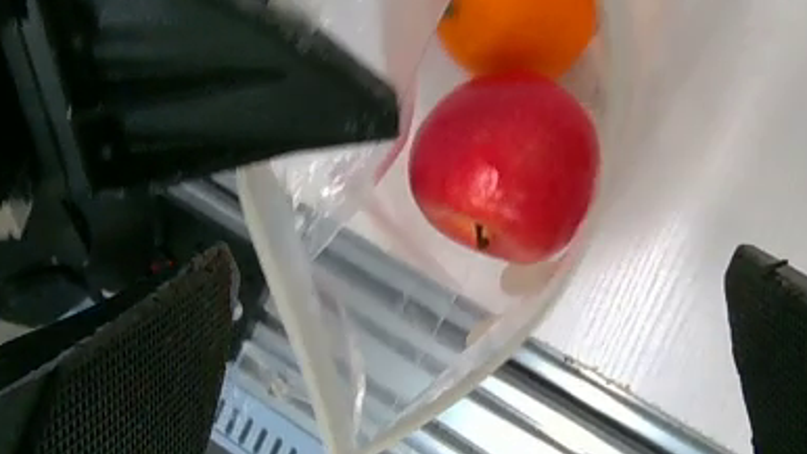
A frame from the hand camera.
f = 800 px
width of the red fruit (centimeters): 7.7
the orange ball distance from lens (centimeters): 36.2
